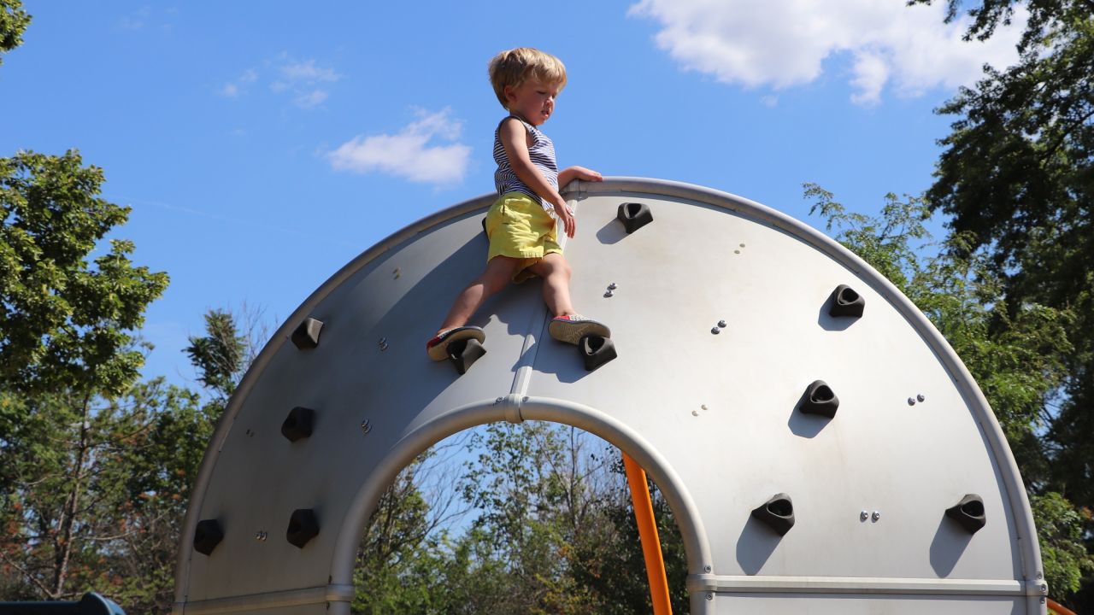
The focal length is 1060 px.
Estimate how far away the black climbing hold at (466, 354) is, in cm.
378.9
